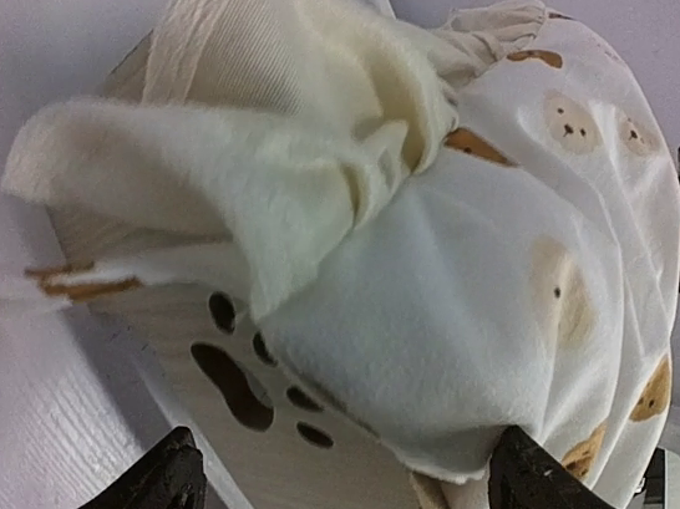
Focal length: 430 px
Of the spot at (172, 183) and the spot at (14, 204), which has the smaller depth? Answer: the spot at (172, 183)
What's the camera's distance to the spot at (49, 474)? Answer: approx. 5.8 in
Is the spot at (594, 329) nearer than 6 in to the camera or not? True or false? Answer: true
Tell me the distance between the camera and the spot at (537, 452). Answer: approx. 3.0 in
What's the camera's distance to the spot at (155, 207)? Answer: approx. 3.3 in
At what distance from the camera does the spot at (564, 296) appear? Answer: approx. 4.0 in
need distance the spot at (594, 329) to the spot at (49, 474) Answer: approx. 8.9 in
